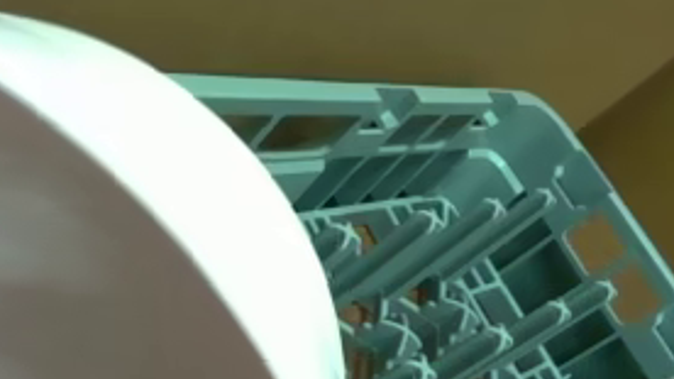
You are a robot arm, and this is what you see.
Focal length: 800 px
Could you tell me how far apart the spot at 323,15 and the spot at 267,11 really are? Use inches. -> 1.1 in
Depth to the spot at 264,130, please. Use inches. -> 11.5 in
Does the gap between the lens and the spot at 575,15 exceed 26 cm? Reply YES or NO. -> YES
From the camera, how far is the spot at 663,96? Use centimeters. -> 61.3 cm
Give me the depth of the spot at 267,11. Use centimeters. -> 29.1 cm
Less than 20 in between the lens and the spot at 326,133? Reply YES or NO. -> YES
